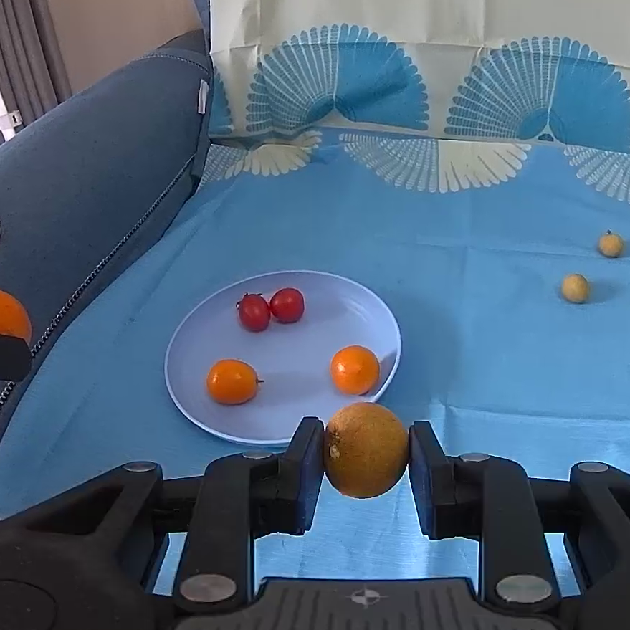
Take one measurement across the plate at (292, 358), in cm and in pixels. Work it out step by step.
True size ≈ 19.6 cm
Opposite edges: (176, 404), (384, 303)
Size in the image = sqrt((384 - 176)^2 + (404 - 303)^2) = 231 px
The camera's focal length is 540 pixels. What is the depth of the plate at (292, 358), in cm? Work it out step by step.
Distance = focal length * true size / size in the image = 540 * 19.6 / 231 = 45.8 cm
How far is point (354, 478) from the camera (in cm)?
12.4
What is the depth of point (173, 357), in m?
0.432
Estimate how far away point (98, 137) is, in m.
0.540
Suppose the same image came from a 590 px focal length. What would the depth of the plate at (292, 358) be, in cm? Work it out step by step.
Distance = focal length * true size / size in the image = 590 * 19.6 / 231 = 50.1 cm
